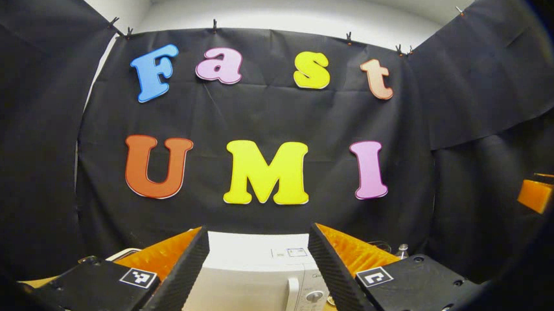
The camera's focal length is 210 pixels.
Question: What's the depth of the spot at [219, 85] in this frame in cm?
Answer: 81.8 cm

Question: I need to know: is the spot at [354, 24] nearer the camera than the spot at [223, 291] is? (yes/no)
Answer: no

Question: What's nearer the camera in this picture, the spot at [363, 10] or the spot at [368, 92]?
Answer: the spot at [368, 92]

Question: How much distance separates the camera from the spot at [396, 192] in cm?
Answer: 80.8 cm

